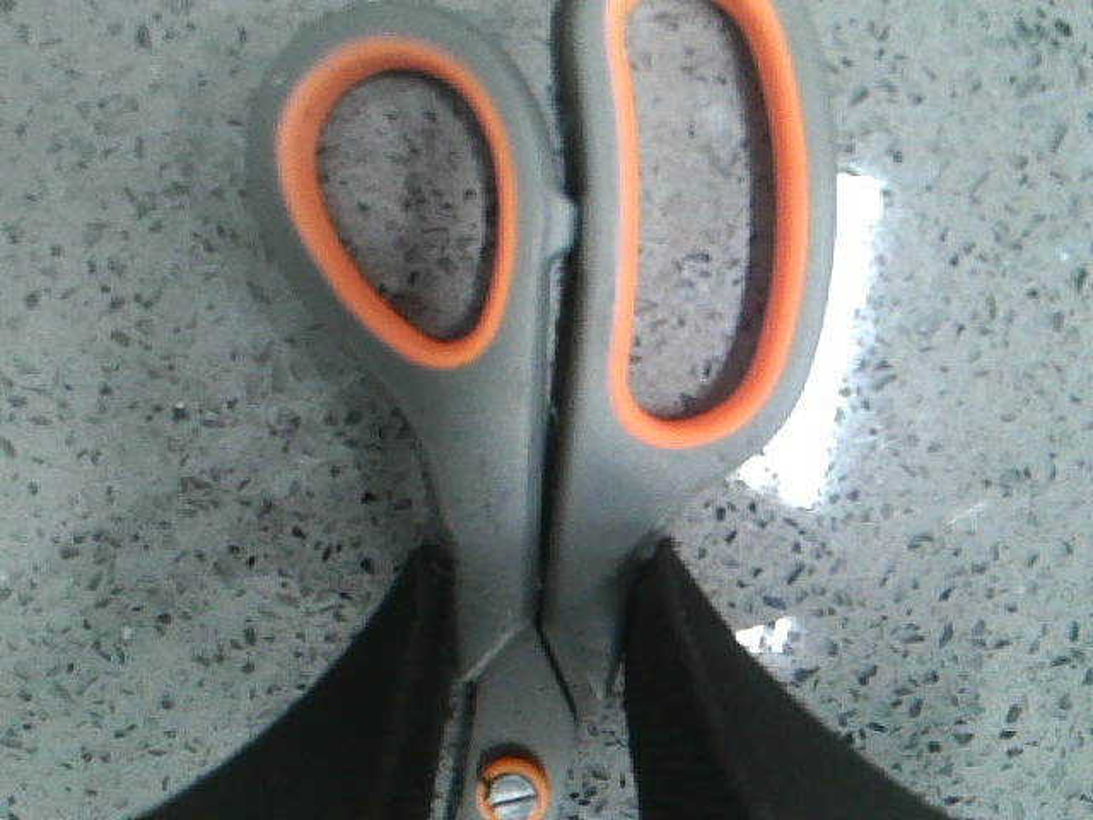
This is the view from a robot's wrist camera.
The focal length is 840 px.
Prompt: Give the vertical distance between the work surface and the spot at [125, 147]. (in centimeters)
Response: ~0.0 cm

